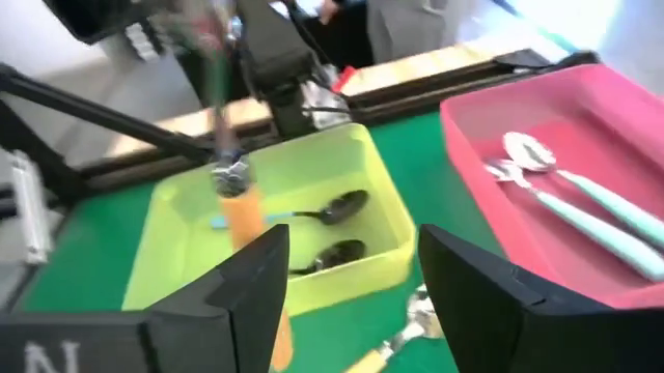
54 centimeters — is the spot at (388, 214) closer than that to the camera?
yes
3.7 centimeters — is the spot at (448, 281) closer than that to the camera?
no
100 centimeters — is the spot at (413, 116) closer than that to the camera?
yes
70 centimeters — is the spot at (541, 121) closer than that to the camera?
yes
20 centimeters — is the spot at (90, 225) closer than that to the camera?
no
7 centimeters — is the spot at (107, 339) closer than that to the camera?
yes
